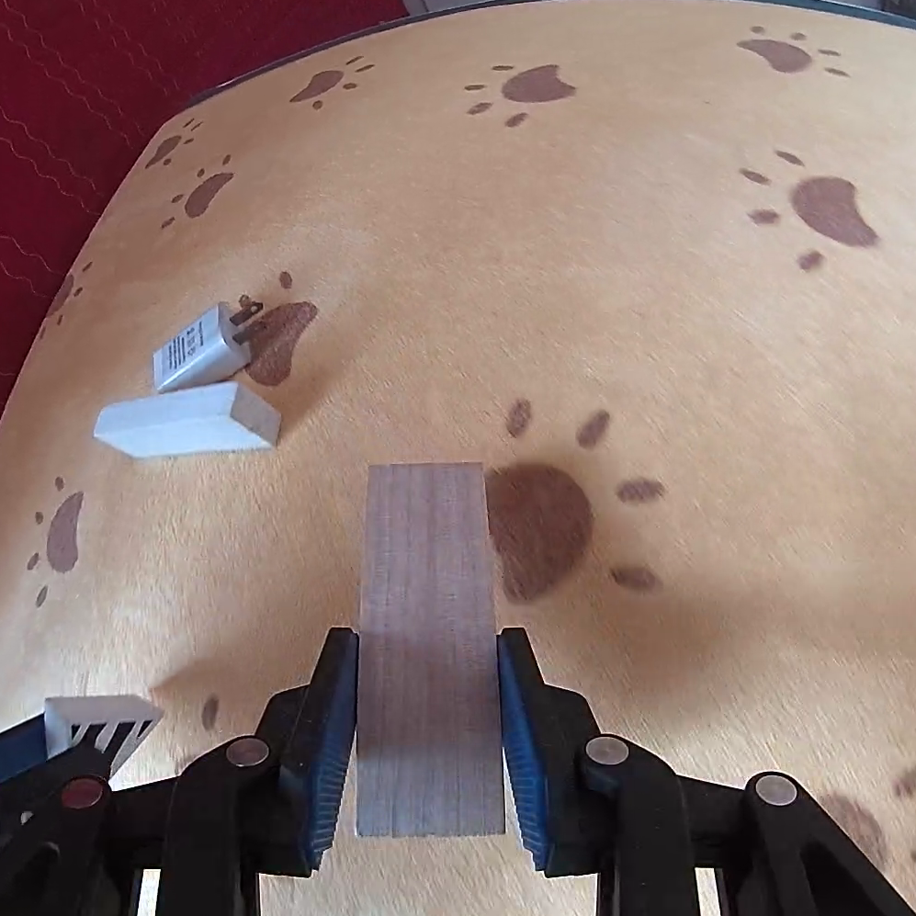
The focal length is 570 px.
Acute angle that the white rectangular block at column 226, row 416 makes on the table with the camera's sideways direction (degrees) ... 5
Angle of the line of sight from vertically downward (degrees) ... 29
